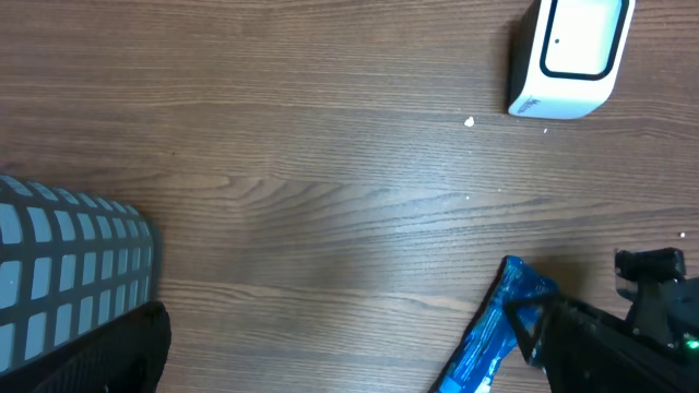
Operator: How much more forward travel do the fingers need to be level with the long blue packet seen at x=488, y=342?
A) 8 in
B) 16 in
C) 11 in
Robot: A) 8 in
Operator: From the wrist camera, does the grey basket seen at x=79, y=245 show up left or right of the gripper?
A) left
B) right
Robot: A) left
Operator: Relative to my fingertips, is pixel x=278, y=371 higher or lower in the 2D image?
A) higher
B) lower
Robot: B) lower
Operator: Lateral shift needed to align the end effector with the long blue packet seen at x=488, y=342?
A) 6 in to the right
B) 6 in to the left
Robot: A) 6 in to the right
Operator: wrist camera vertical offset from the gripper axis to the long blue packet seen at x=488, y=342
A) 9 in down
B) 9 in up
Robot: A) 9 in down
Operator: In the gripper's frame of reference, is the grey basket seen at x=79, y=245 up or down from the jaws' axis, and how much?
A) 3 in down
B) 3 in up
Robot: A) 3 in down
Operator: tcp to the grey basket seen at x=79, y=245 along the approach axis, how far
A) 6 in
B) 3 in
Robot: A) 6 in
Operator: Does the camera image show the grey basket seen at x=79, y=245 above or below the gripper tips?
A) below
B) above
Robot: B) above
